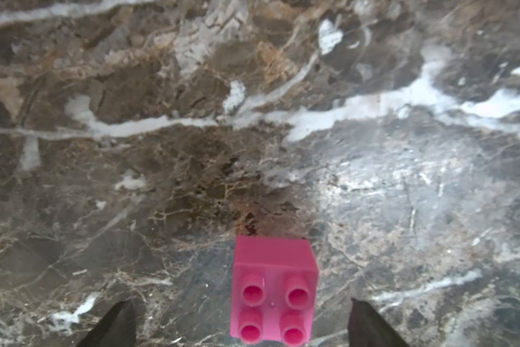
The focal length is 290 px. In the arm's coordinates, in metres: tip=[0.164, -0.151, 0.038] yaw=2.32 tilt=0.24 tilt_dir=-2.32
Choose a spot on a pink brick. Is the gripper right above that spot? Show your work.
Pink brick: pixel (274, 263)
Spot straight below the gripper: (241, 303)
Error right in the picture ≈ 0.012 m
Error up in the picture ≈ 0.013 m
Picture right, in the arm's axes = (cos(yaw), sin(yaw)) = (cos(2.32), sin(2.32)) = (-0.681, 0.732)
Picture up, in the arm's axes = (-sin(yaw), cos(yaw)) = (-0.732, -0.681)
Move = error right × picture right + error up × picture up = 0.012 × (-0.681, 0.732) + 0.013 × (-0.732, -0.681) = (-0.018, 0.000) m
Goal = tip + move = (0.164, -0.151) + (-0.018, 0.000) = (0.146, -0.151) m
Distance to move = √((-0.018)² + 0.000²) = 0.018 m
Lined up (within 0.02 m)? 0.018 < 0.02, so yes
